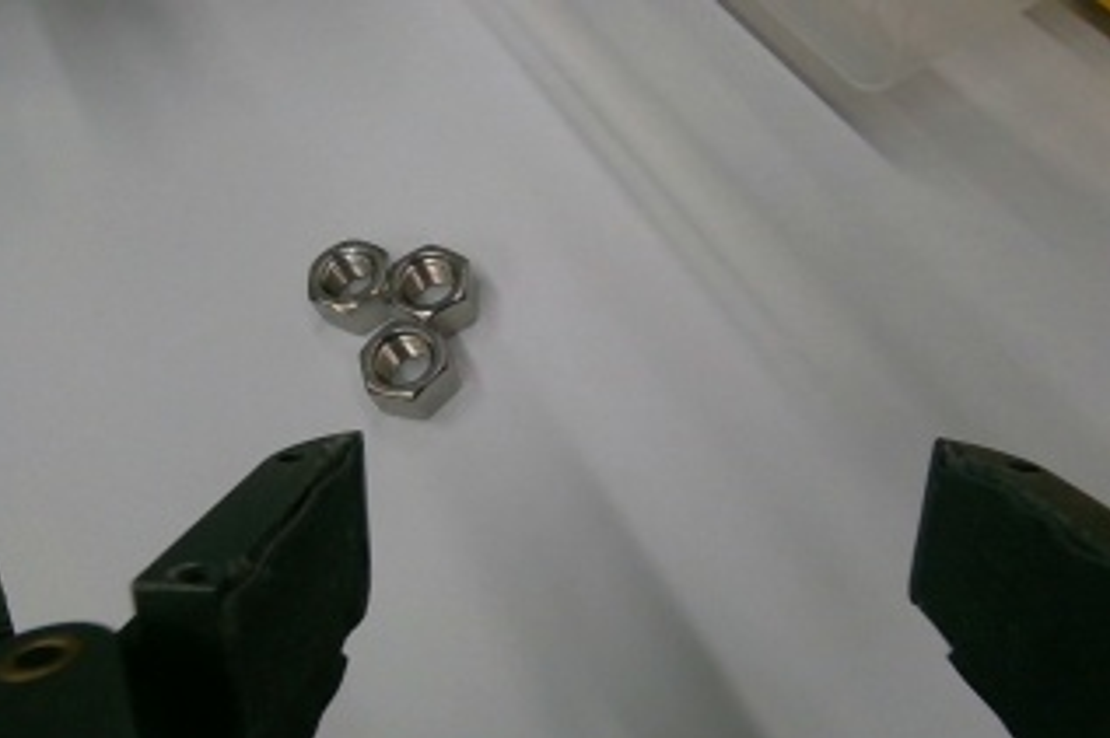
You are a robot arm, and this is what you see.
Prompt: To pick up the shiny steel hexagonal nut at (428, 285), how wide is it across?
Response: 24 mm

